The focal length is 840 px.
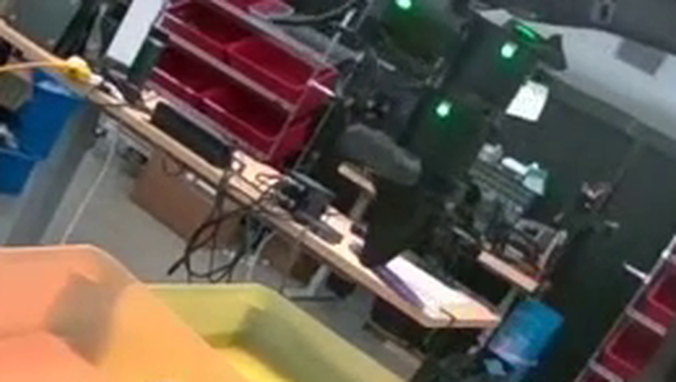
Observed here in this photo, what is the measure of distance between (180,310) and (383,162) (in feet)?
0.690

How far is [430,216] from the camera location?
2.198 ft

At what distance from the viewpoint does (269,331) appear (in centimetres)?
81.0

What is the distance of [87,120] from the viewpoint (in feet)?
9.680

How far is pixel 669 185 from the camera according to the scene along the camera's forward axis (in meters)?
4.784

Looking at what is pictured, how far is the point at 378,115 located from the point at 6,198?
3.197m

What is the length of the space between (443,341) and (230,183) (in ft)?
2.298

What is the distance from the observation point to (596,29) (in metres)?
0.661

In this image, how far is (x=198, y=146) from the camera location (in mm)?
2358

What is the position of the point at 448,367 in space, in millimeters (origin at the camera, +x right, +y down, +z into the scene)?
(285, 468, 2215)

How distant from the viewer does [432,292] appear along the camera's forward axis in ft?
7.600

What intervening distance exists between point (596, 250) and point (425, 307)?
2.968 meters

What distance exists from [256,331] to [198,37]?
4853 mm

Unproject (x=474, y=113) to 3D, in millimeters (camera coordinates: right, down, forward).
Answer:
(99, -56, 651)

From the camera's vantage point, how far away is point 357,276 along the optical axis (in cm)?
206.0

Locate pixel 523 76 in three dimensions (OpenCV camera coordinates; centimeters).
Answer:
(13.6, -8.3, 65.4)

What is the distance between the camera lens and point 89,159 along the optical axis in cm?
304.3

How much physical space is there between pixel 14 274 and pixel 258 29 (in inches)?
198.66
